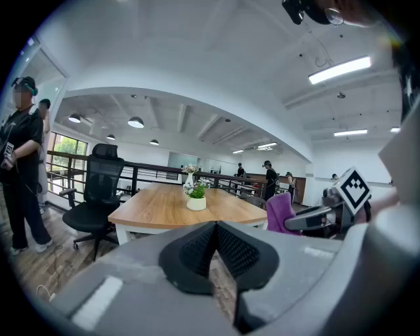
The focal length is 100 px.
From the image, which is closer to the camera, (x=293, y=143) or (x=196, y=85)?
(x=196, y=85)

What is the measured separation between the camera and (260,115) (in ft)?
6.53

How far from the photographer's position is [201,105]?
61.14 inches

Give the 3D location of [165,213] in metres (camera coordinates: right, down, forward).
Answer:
(-0.248, 0.231, 0.467)

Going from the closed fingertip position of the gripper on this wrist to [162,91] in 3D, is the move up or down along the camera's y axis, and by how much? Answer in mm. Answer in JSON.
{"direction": "up", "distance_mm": 1272}

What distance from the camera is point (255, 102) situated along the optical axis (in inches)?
77.00

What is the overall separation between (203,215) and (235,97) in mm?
2177

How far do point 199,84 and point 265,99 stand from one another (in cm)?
178.3

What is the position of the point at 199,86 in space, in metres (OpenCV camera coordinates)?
(-0.219, -1.466, 1.438)

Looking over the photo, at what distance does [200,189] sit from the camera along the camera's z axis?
0.61 m

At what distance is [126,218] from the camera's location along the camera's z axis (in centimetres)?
32.1

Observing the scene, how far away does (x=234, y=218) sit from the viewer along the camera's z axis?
0.56 metres

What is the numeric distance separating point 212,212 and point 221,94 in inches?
78.39

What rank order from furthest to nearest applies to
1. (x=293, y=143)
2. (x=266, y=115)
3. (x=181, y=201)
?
(x=293, y=143) → (x=266, y=115) → (x=181, y=201)

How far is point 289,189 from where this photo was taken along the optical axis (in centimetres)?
354.9

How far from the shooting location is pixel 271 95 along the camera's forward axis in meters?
2.13

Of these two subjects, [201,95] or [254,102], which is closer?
[201,95]

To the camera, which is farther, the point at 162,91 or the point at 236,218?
the point at 162,91

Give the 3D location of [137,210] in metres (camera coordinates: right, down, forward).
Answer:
(-0.390, 0.211, 0.423)

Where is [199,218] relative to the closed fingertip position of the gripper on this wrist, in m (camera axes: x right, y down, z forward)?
(-0.075, 0.207, 0.388)

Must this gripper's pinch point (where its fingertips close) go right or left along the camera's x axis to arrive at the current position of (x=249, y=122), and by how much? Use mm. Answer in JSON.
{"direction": "right", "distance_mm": 740}

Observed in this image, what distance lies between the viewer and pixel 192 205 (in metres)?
0.58

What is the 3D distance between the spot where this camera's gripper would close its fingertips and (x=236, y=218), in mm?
527

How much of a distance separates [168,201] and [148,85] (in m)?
1.74

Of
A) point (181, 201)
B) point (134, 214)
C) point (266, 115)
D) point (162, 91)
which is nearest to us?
point (134, 214)

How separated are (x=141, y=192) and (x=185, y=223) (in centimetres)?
55.3

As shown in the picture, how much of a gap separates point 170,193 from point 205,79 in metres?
2.04
